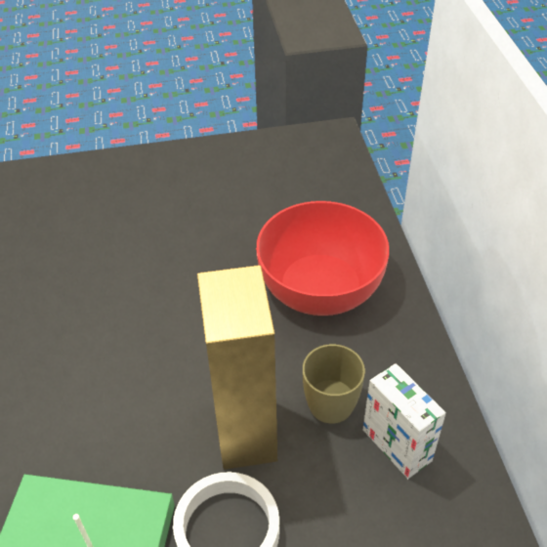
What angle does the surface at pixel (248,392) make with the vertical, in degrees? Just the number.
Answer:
0
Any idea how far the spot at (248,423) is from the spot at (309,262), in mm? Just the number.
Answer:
278
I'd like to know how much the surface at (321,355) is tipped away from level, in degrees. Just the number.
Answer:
88
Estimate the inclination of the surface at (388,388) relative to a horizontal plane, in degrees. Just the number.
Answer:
1
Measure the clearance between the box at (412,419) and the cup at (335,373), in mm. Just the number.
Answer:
13
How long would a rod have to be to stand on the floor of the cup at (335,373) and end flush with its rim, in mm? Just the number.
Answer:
52
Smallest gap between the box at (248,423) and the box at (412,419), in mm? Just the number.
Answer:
88
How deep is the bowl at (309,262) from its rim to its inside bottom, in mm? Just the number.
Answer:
60
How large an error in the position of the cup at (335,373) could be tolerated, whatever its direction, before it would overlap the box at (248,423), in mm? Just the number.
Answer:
34
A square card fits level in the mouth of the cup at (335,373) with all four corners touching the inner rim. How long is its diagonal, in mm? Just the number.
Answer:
56
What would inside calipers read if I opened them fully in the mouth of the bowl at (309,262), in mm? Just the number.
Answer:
140
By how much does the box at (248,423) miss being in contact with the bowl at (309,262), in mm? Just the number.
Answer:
94
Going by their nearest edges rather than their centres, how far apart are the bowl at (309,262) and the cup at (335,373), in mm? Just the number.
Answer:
59
